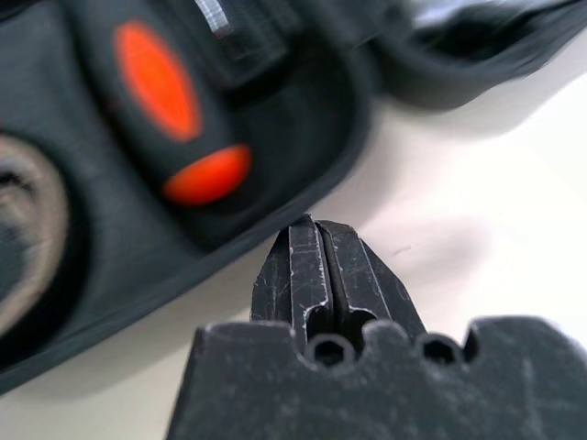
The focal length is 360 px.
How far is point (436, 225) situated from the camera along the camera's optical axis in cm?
12.1

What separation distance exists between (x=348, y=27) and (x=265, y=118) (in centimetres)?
3.7

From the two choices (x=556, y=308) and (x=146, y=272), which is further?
(x=556, y=308)

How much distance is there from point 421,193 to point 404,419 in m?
0.09

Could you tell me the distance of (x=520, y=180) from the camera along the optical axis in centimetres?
12.7

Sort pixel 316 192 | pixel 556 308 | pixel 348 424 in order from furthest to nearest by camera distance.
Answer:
pixel 556 308, pixel 316 192, pixel 348 424

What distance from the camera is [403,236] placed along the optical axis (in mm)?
119

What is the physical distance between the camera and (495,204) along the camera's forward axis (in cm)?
12.4

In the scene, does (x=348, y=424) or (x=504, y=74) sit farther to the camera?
(x=504, y=74)

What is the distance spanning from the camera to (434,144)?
126mm

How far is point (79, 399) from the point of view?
0.10m

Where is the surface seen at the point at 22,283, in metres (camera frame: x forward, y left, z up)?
(0.092, 0.069, -0.017)

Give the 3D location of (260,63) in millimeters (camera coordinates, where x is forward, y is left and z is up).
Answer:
(108, 9, 45)

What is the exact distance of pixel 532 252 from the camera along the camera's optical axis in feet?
0.40

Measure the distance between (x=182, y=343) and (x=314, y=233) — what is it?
5.4 centimetres

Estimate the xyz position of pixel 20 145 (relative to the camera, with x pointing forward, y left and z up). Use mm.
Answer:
(99, 75, 20)

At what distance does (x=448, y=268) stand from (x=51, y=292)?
11.6cm

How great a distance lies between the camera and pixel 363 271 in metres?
0.07

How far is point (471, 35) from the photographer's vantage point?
114 millimetres

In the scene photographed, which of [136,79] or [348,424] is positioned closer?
[348,424]

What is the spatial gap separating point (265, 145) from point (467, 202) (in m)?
0.07

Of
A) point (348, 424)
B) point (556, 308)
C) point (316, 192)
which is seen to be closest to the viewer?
point (348, 424)

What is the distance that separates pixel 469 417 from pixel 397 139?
0.320ft
